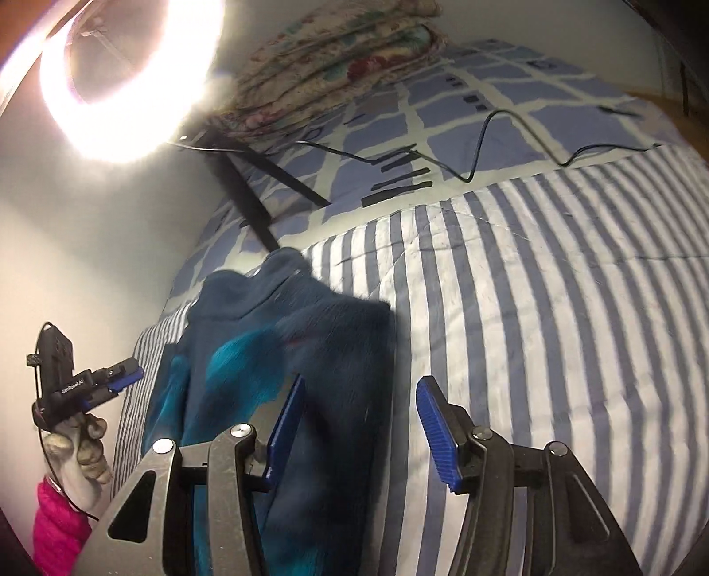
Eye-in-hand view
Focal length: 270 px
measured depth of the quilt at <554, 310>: 12.7 cm
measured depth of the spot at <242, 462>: 6.4 cm
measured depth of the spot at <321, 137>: 50.9 cm
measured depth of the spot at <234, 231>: 45.6 cm
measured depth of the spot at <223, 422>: 13.2 cm
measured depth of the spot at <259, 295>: 22.7 cm
